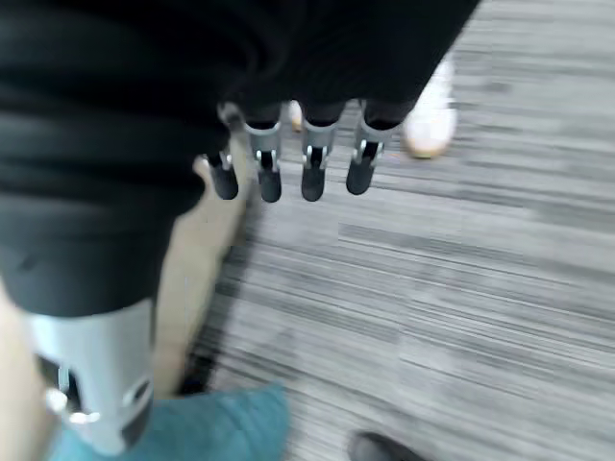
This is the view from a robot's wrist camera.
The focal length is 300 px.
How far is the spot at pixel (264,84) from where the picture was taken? Measured from the camera, the spot at pixel (264,84) is 75 mm away.
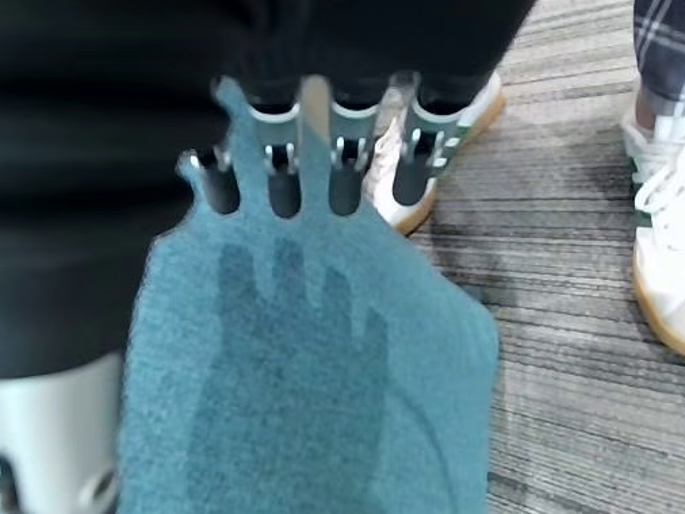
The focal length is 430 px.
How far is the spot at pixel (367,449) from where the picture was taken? Measured from the camera, the spot at pixel (367,449) is 176 mm away.
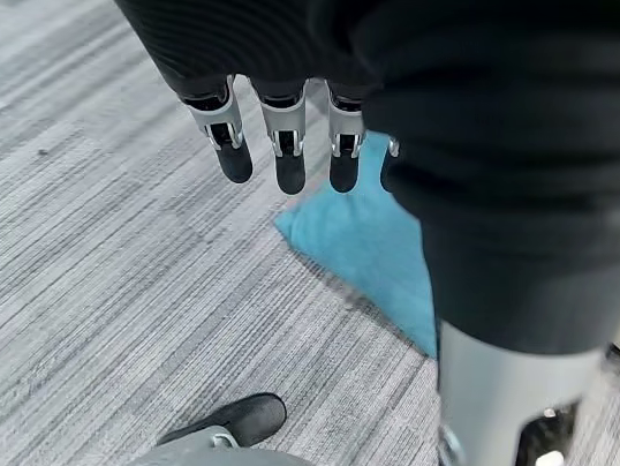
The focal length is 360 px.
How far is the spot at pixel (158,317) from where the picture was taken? Measured from the camera, the spot at pixel (158,317) is 538 mm away.
